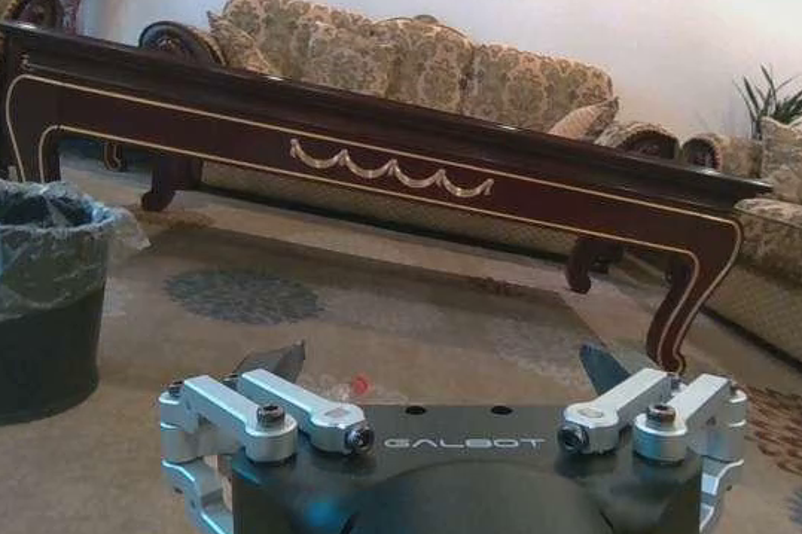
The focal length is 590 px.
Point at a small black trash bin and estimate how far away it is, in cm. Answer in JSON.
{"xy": [27, 246], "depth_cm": 70.4}
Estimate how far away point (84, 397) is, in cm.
83.7
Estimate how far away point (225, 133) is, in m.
1.28
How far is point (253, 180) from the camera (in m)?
2.41
